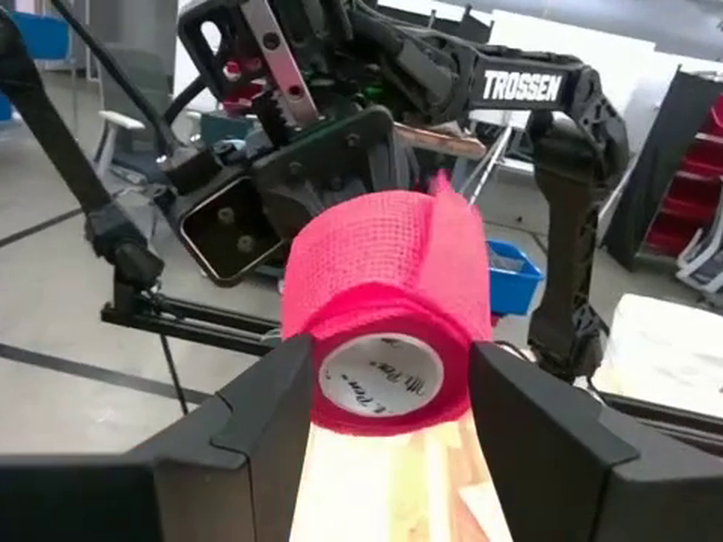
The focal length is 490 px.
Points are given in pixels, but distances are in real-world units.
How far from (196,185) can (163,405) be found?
1733mm

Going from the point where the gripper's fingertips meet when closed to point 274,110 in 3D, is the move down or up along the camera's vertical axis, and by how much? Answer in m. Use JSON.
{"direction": "up", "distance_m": 0.082}

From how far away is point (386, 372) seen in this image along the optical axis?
0.375ft

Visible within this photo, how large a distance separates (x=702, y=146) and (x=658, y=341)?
2825 mm

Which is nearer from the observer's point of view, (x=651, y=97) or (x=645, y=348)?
(x=645, y=348)

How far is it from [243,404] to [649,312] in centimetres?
204.8

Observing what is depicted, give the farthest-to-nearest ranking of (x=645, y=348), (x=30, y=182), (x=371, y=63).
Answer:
(x=30, y=182) → (x=645, y=348) → (x=371, y=63)

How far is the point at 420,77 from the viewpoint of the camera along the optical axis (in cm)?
28.0

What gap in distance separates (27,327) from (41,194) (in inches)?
66.11

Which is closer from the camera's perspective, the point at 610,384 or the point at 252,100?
the point at 252,100

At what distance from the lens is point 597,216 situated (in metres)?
0.527

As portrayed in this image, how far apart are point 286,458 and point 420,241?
5.8 cm

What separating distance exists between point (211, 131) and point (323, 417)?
2534 millimetres

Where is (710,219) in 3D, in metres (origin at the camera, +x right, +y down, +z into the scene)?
(2.699, -0.402, 3.811)

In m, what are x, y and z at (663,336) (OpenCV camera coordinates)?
(1.062, 0.231, 1.728)

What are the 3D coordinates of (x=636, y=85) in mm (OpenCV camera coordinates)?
(2314, -1568, 4138)

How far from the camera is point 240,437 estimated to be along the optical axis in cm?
6.2

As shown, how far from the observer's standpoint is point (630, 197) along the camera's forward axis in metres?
4.265

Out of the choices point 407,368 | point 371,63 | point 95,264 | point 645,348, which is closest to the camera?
point 407,368

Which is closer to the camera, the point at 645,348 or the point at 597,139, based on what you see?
the point at 597,139

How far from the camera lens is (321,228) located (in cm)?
12.6

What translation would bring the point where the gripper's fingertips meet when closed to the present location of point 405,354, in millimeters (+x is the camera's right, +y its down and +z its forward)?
(2, 0, 1)

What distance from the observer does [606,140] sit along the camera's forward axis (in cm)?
45.1

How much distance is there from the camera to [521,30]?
4.109m

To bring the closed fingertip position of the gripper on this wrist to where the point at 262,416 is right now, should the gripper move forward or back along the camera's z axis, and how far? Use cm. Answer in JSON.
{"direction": "back", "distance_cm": 4.2}

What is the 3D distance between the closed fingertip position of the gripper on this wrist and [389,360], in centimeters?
0.3

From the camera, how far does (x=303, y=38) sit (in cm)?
18.5
